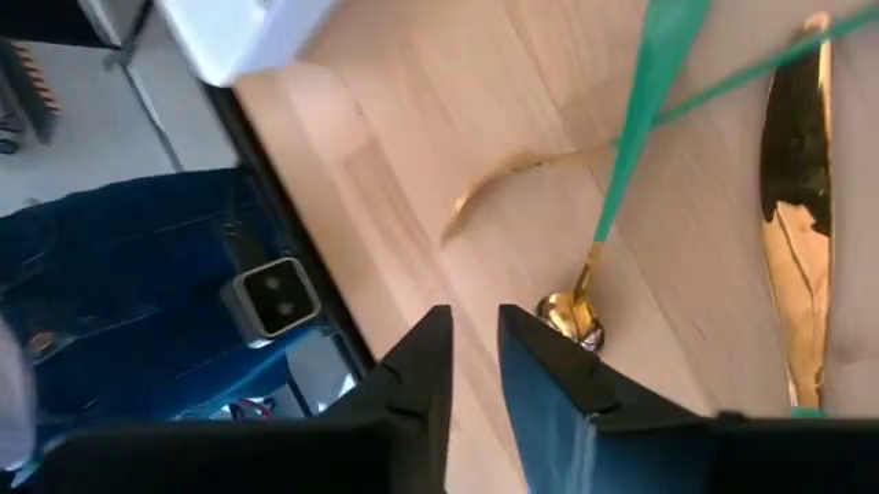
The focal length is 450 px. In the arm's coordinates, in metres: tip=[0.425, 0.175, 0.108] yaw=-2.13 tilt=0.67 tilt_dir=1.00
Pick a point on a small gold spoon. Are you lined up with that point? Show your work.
Small gold spoon: at (603, 218)
Spot straight below the gripper: (615, 224)
Error right in the picture: about -0.006 m
Error up in the picture: about 0.001 m
Picture right, in the arm's axes = (cos(yaw), sin(yaw)) = (cos(-2.13), sin(-2.13)) = (-0.531, -0.848)
Picture up, in the arm's axes = (-sin(yaw), cos(yaw)) = (0.848, -0.531)
Move = error right * picture right + error up * picture up = -0.006 * (-0.531, -0.848) + 0.001 * (0.848, -0.531) = (0.004, 0.005) m
New position = tip + move = (0.425, 0.175) + (0.004, 0.005) = (0.429, 0.180) m
Length of the move = sqrt(0.004^2 + 0.005^2) = 0.006 m
Lined up (within 0.02 m)? 0.006 < 0.02, so yes
